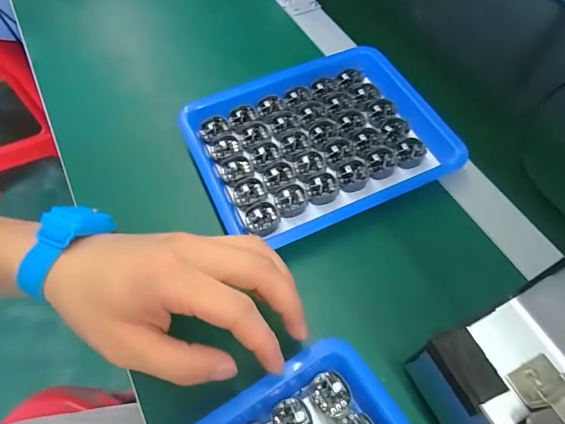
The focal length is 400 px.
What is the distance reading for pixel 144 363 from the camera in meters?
0.212

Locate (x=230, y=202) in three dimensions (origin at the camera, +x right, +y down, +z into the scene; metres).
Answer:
(-0.044, -0.008, 0.341)

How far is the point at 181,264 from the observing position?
21.5 centimetres

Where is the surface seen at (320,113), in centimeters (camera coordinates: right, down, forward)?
(3.7, -9.4, 38.6)

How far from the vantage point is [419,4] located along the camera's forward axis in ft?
5.722

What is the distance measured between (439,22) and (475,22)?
15.3 cm

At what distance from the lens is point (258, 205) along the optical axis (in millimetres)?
334

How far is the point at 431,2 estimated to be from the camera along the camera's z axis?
68.87 inches

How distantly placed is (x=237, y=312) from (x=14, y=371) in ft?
3.616

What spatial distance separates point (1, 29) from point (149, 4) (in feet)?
1.957

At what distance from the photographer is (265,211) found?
33.1cm

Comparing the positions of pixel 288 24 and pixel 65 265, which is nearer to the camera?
pixel 65 265

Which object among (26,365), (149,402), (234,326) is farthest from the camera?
(26,365)

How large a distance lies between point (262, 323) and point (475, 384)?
4.43 inches

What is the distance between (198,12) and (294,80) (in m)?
0.212

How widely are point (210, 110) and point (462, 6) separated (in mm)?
1830

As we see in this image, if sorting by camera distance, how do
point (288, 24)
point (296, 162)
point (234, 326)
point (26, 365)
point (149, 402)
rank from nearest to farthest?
point (234, 326), point (149, 402), point (296, 162), point (288, 24), point (26, 365)

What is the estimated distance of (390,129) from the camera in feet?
1.232

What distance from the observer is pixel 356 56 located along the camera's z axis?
410 millimetres

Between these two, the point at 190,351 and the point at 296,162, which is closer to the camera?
the point at 190,351

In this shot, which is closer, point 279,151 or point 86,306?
point 86,306

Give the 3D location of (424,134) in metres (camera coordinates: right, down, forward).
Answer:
(0.131, -0.072, 0.371)

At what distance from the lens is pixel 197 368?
0.219 meters
